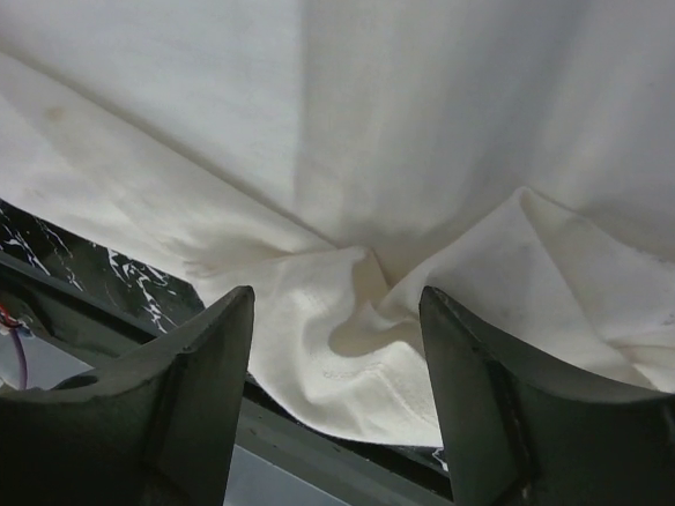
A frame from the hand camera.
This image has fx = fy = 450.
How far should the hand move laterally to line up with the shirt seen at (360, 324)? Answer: 0.8 centimeters right
